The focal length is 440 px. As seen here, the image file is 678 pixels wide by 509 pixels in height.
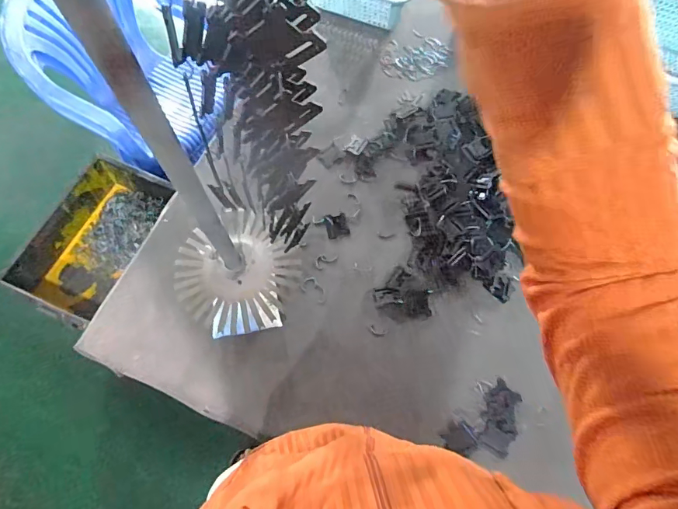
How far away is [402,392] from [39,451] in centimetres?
121.2

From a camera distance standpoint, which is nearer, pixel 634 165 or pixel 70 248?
pixel 634 165

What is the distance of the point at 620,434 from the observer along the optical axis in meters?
0.204

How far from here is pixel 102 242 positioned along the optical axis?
101.7 centimetres

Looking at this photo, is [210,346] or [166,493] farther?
[166,493]

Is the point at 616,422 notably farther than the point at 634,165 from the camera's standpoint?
Yes

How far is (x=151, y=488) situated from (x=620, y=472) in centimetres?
146.9

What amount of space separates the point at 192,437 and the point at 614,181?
4.843 feet

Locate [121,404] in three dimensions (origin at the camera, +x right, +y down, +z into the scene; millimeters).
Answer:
(-692, 473, 1422)

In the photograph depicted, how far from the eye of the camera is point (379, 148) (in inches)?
37.70

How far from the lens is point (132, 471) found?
1365 mm

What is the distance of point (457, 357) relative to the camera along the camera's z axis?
31.70 inches

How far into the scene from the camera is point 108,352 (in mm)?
738

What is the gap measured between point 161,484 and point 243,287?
985 millimetres

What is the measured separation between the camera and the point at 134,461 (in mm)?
1373

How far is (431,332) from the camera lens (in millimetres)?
817

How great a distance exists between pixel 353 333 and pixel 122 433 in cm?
100.6

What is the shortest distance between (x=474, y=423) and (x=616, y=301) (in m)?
0.612

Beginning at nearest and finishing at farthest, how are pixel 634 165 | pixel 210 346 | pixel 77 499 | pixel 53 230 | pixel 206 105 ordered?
pixel 634 165, pixel 206 105, pixel 210 346, pixel 53 230, pixel 77 499

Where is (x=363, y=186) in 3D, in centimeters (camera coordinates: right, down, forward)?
(5.2, -14.7, 93.3)

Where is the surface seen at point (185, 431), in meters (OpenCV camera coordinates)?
(-0.481, 0.550, 1.405)

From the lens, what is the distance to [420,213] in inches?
35.17

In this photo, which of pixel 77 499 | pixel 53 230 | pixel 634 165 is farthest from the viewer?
pixel 77 499
